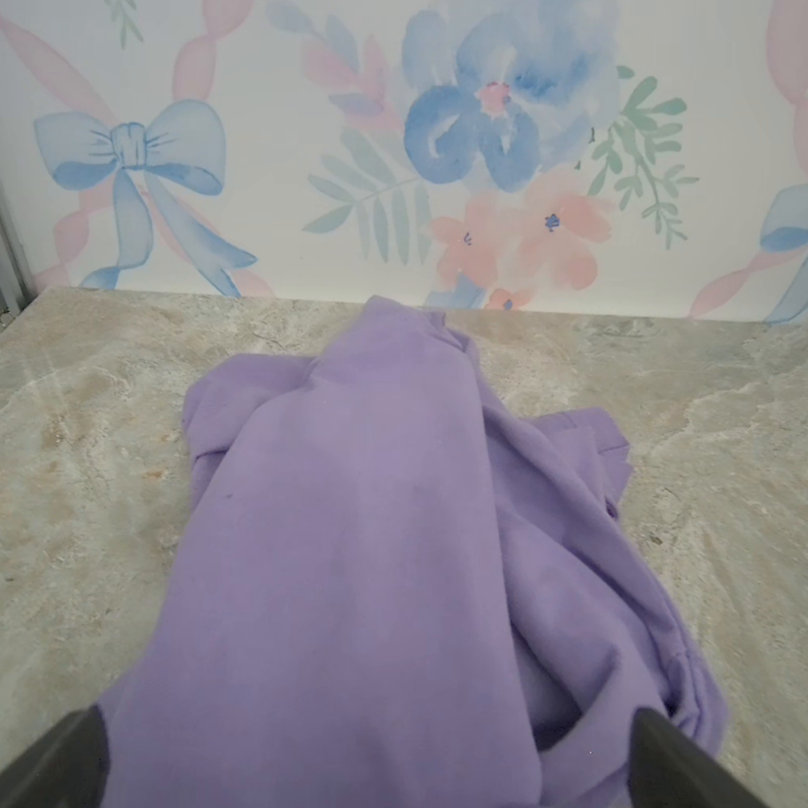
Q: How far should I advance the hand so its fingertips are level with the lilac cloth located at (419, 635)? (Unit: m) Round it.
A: 0.05 meters
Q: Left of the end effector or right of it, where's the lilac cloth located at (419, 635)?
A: right
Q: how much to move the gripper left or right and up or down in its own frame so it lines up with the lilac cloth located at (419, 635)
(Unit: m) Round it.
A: 0.02 meters to the right, 0.03 meters down
